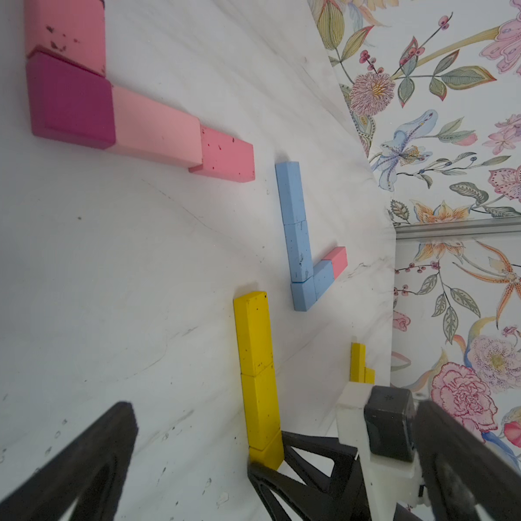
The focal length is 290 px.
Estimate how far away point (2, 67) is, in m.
0.123
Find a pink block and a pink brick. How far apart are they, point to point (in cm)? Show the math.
Pink block: pixel (226, 153), depth ≈ 21.8 cm
Pink brick: pixel (70, 94), depth ≈ 13.1 cm
Gap in the image plane ≈ 5.5 cm
Depth gap = 21.8 − 13.1 = 8.7 cm
Straight-line distance = √(gap in the image plane² + depth gap²) = √(5.5² + 8.7²) = 10.3 cm
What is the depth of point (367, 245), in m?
0.592
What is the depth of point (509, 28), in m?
0.429
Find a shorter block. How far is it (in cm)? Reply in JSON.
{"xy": [290, 187], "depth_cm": 30.2}
